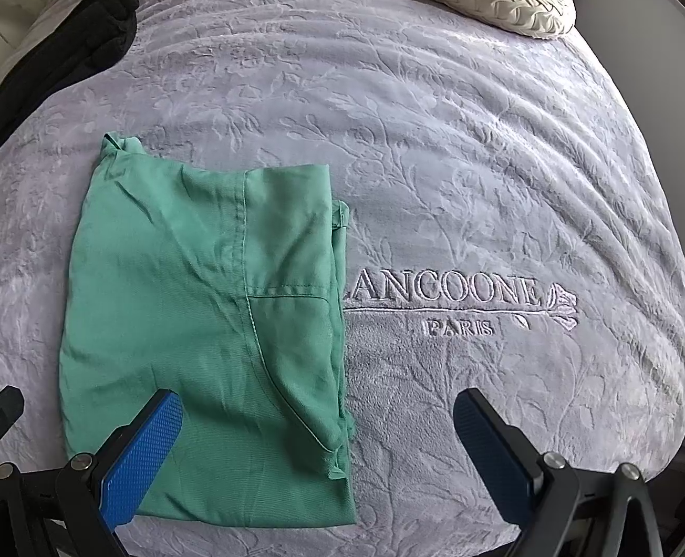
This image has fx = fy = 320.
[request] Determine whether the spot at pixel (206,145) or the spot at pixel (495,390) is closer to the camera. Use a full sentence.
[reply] Comparing the spot at pixel (206,145) and the spot at pixel (495,390), the smaller distance from the camera belongs to the spot at pixel (495,390).
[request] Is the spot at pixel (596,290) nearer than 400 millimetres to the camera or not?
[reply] Yes.
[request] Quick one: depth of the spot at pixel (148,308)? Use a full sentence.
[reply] Looking through the camera, the spot at pixel (148,308) is about 210 millimetres away.
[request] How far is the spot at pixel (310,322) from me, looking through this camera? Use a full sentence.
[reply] From where the picture was taken, the spot at pixel (310,322) is about 203 millimetres away.
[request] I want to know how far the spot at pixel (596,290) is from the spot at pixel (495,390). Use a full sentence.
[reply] Measured point to point, the spot at pixel (596,290) and the spot at pixel (495,390) are 172 millimetres apart.
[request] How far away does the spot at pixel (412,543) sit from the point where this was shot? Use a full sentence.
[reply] The spot at pixel (412,543) lies at roughly 184 millimetres from the camera.
